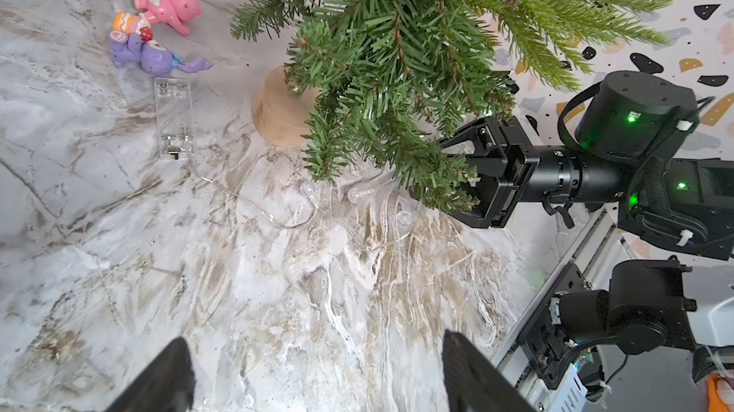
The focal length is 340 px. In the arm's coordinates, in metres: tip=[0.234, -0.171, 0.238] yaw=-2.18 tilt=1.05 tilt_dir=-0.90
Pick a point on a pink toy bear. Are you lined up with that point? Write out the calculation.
Pink toy bear: at (169, 7)
Where the gripper would land if it went straight down: (191, 360)
Gap right in the image ~ -0.085 m
Gap up in the image ~ 0.310 m
Image right, in the arm's axes = (cos(yaw), sin(yaw)) = (cos(-2.18), sin(-2.18)) = (-0.572, -0.820)
Image up, in the arm's axes = (-sin(yaw), cos(yaw)) = (0.820, -0.572)
Move = gap right * image right + gap up * image up = -0.085 * (-0.572, -0.820) + 0.310 * (0.820, -0.572) = (0.303, -0.108) m
New position = tip + move = (0.234, -0.171) + (0.303, -0.108) = (0.537, -0.279) m
Length of the move = sqrt(0.303**2 + (-0.108)**2) = 0.322 m
Lined up (within 0.02 m)? 0.322 >= 0.02, so no
